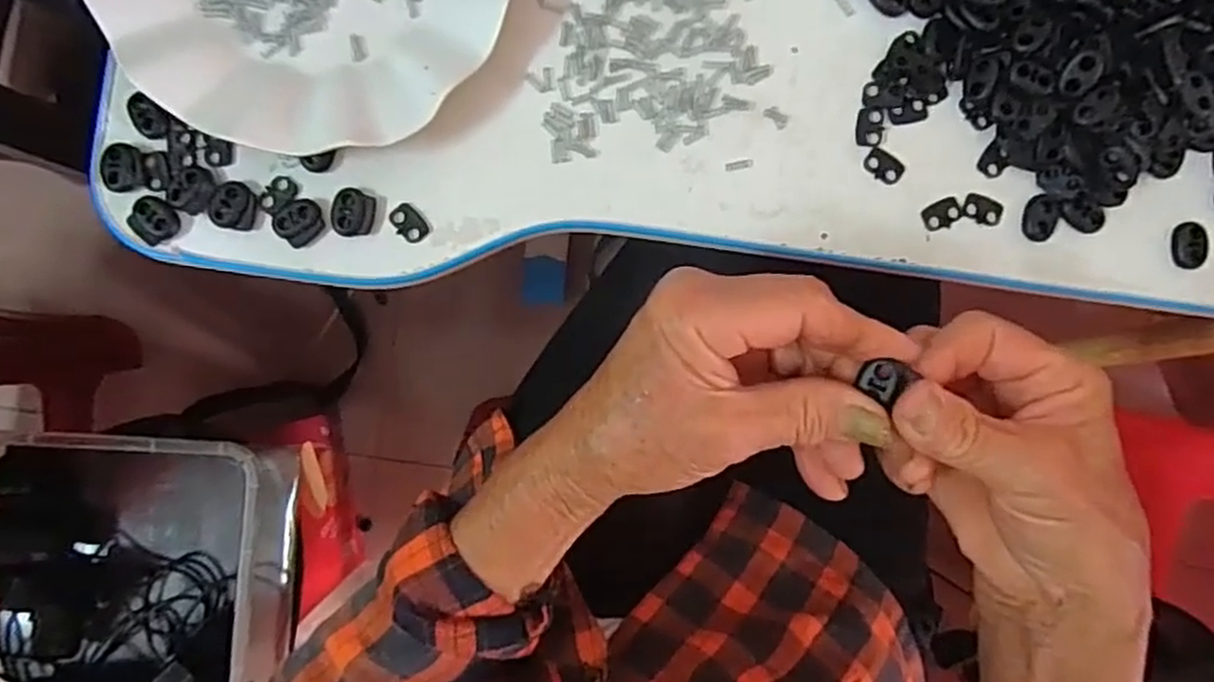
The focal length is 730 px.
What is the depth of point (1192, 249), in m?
0.344
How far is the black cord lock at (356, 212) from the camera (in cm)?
33.5
